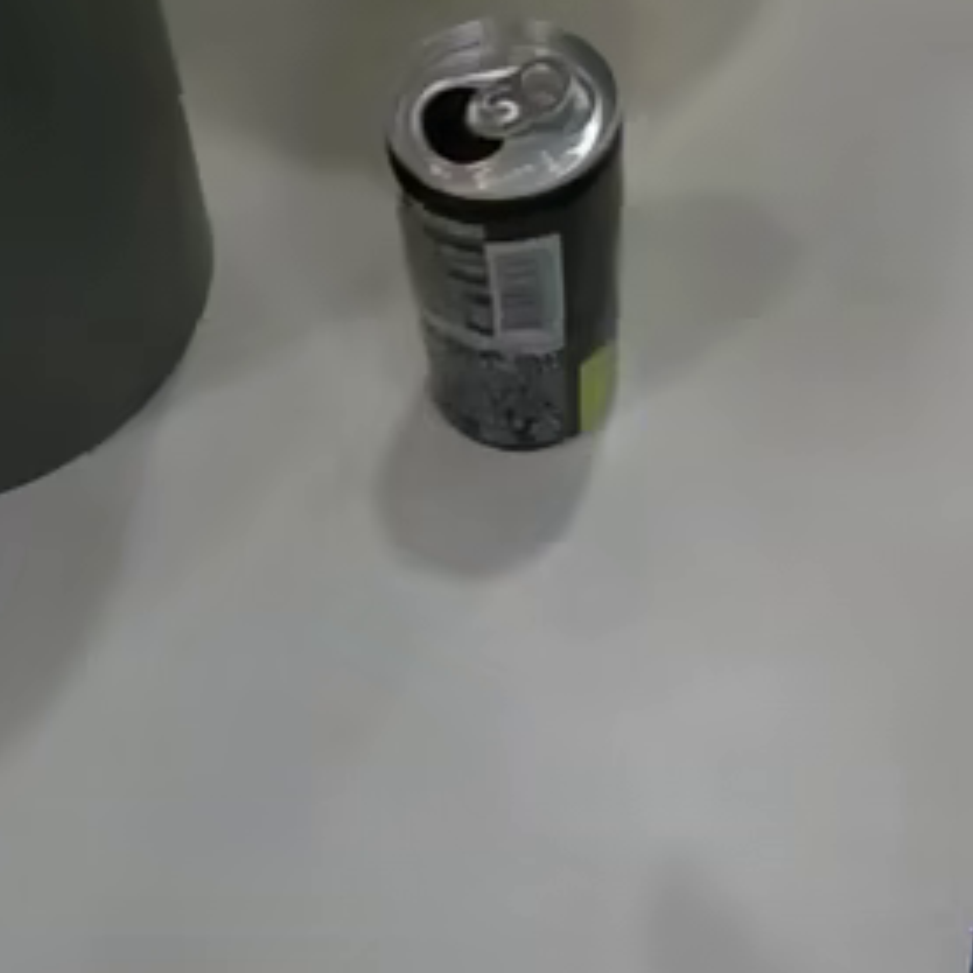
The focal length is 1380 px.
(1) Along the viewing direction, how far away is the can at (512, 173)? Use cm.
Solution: 29.1 centimetres.
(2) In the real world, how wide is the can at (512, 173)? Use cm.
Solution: 4.8 centimetres.
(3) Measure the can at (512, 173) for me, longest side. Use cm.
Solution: 10.9 centimetres.
